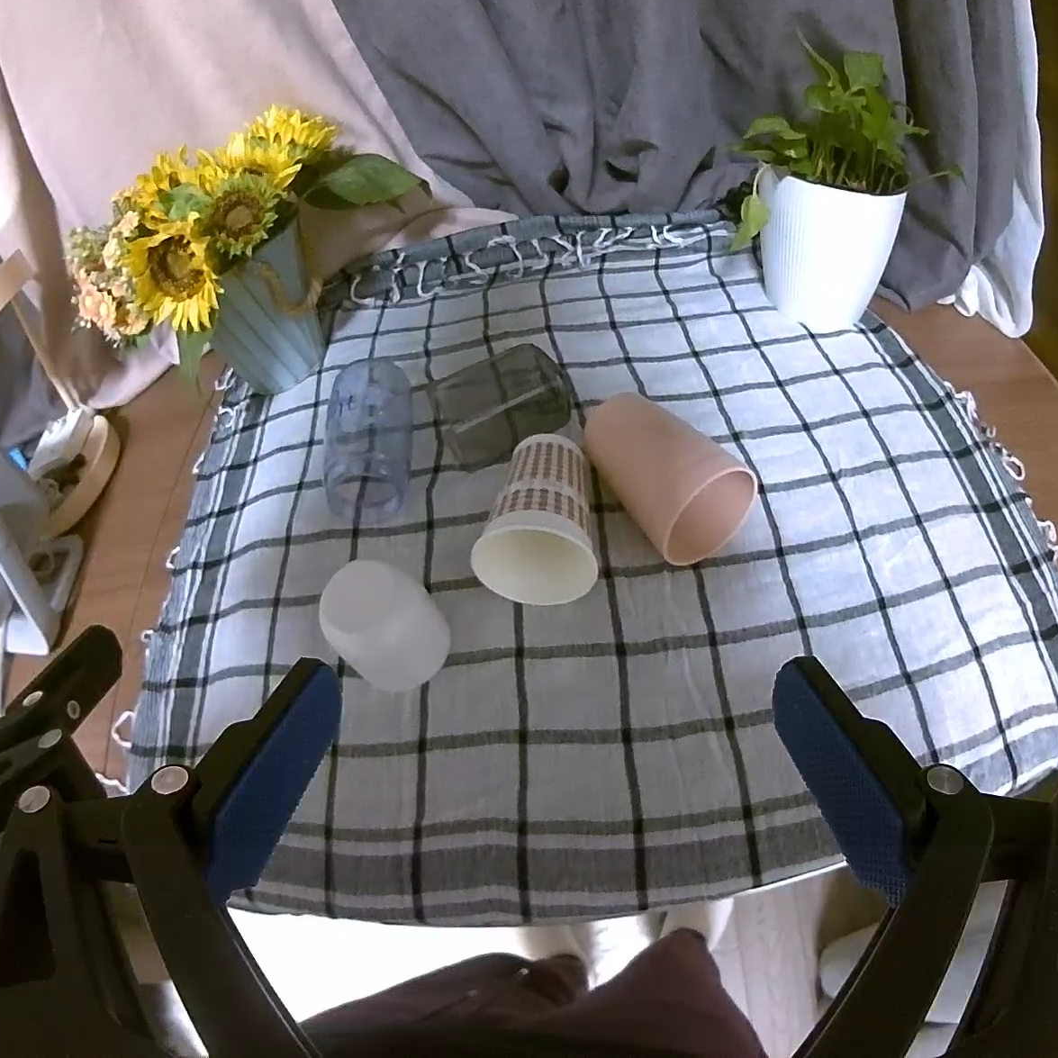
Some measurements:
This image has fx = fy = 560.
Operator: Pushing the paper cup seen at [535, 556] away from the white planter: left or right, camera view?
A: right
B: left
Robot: B
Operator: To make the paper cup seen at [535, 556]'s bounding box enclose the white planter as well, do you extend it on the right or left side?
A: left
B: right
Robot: B
